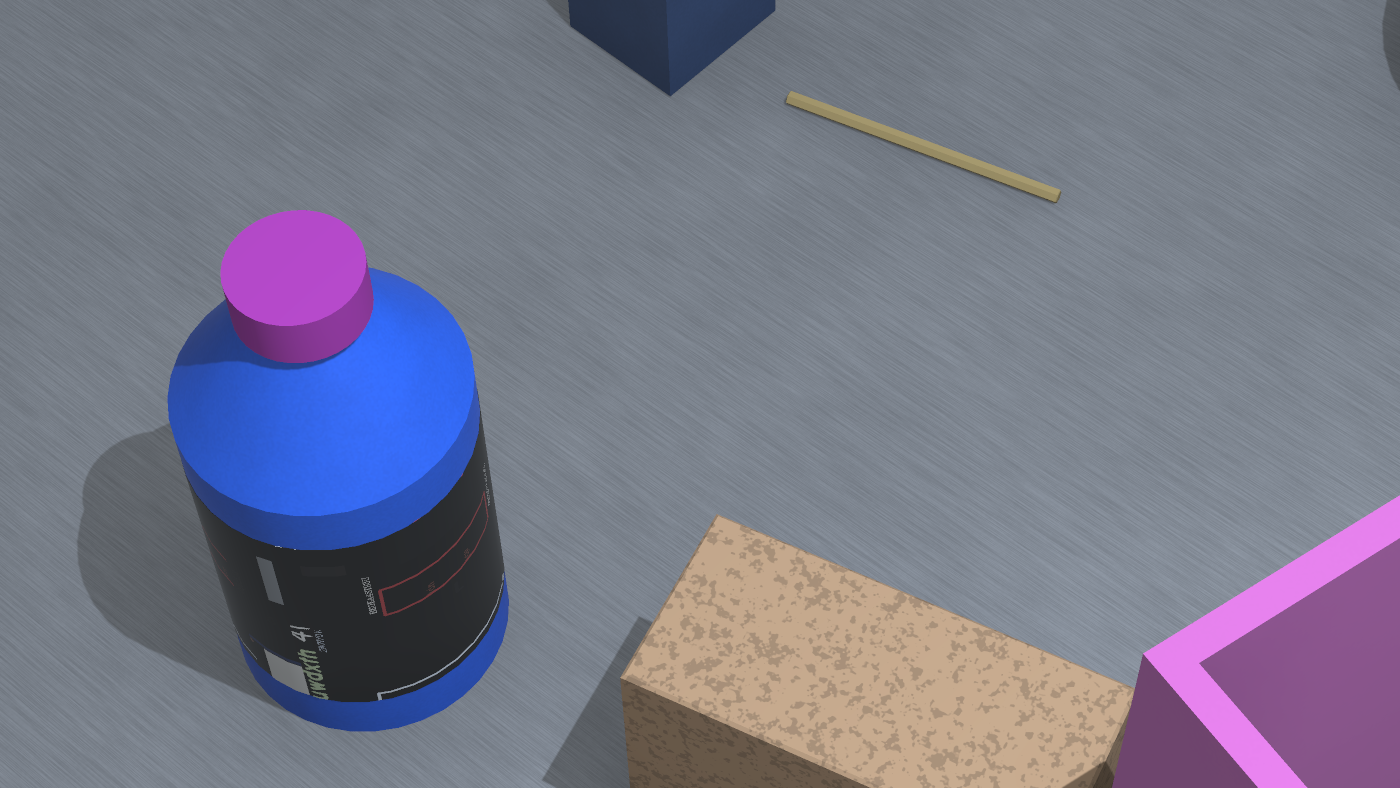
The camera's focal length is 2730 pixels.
How far do you reckon the bottle at column 341, row 479 is from the point at column 256, row 223?
Roughly 57 mm.
What depth does the camera see the bottle at column 341, row 479 at?
Roughly 575 mm.
Give me the depth of the point at column 331, row 654.
Roughly 626 mm.
Roughly how far is the point at column 1337, row 397 from the point at column 635, row 0 in the actual scene?
Roughly 217 mm.
